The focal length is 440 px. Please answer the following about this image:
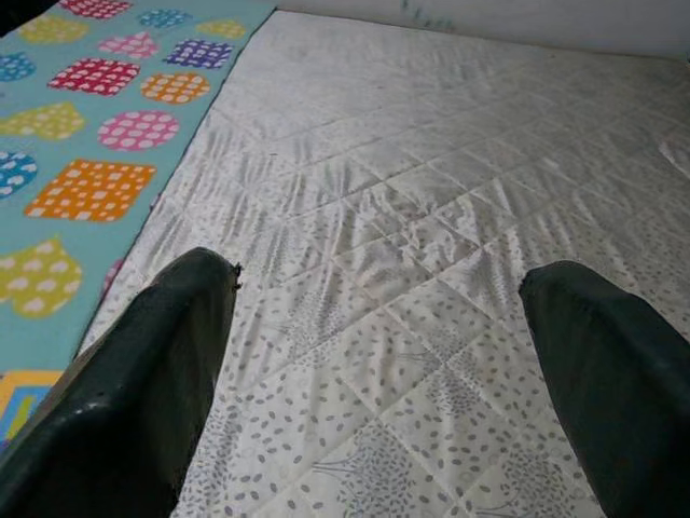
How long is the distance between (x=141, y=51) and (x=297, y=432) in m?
0.89

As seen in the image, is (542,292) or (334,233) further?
(334,233)

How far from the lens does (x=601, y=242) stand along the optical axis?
647 millimetres

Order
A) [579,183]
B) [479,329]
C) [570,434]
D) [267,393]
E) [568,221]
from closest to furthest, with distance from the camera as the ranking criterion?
[570,434] → [267,393] → [479,329] → [568,221] → [579,183]

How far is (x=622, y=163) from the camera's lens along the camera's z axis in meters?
0.82

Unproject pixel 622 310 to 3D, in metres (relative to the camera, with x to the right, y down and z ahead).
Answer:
(0.046, 0.009, 0.073)

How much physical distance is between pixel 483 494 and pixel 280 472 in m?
0.17

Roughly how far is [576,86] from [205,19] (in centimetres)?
92.5

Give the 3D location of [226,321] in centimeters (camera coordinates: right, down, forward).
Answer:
(-2.5, 1.4, 9.4)

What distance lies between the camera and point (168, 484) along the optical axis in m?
0.07

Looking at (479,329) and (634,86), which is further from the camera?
(634,86)

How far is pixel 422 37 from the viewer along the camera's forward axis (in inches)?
47.46

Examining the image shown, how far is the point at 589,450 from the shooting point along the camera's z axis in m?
0.08

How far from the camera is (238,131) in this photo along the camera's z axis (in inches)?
30.00

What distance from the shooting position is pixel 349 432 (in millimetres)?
407

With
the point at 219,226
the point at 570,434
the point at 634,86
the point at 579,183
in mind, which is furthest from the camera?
the point at 634,86

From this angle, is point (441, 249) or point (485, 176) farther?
point (485, 176)

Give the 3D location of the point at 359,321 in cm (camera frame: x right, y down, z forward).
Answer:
(1.7, 7.3, 49.9)

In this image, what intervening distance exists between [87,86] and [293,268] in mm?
594

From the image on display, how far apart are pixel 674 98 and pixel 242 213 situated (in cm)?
110.3

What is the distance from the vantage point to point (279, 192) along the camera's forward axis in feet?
2.13

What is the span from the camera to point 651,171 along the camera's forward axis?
2.688ft

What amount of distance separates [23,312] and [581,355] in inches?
21.40
